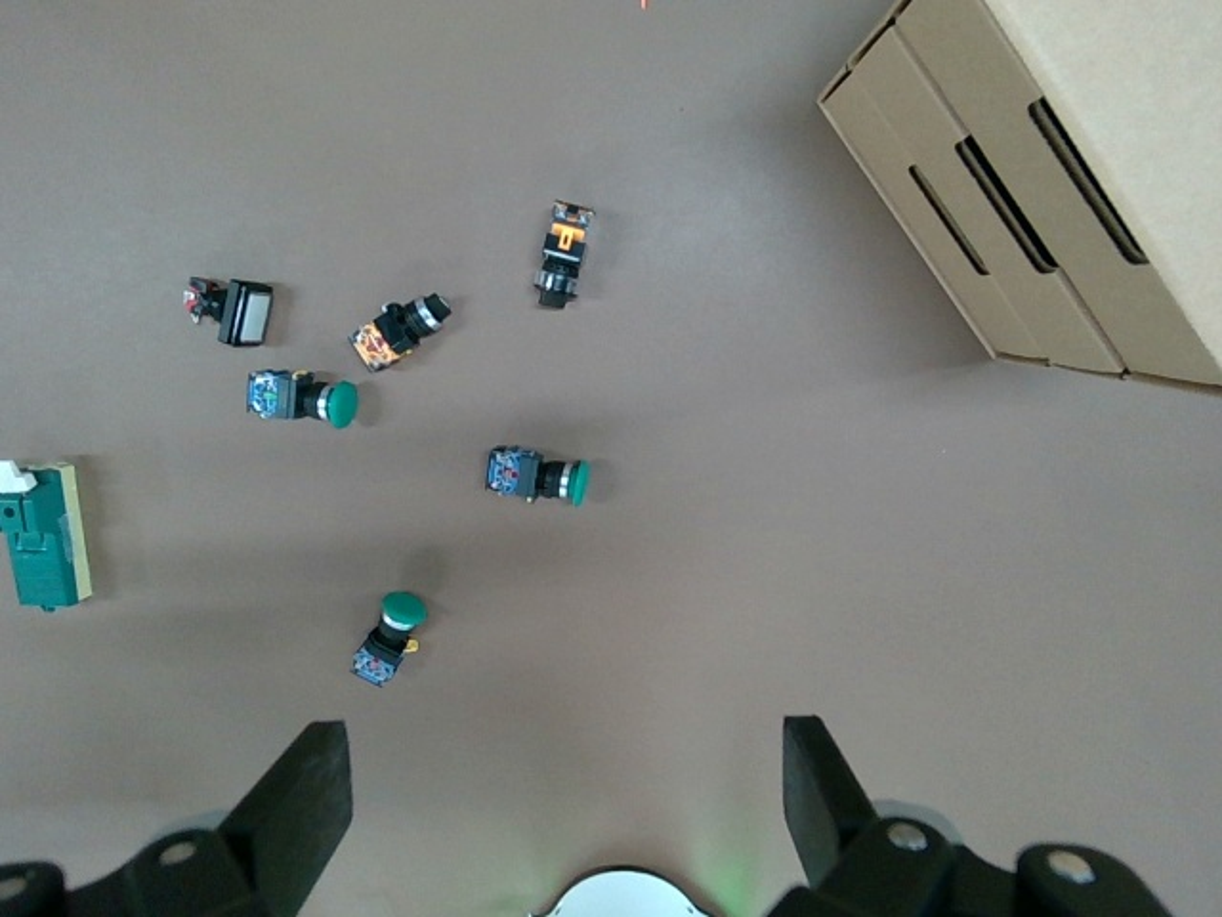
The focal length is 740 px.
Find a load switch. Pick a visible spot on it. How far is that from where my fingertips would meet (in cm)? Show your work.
Where the fingertips would meet: at (566, 730), depth ≈ 16.4 cm
Load switch: at (42, 535), depth ≈ 60.5 cm
Forward = object depth - fingertip depth = 60.5 - 16.4 = 44.1 cm
Right of the fingertips ≈ -46.3 cm
Down from the fingertips ≈ 0.2 cm
Straight-line distance = √(forward² + right² + down²) = √(44.1² + (-46.3)² + 0.2²) = 63.9 cm
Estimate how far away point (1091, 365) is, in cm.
43.6
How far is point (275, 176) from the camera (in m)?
0.572
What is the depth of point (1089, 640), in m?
0.622
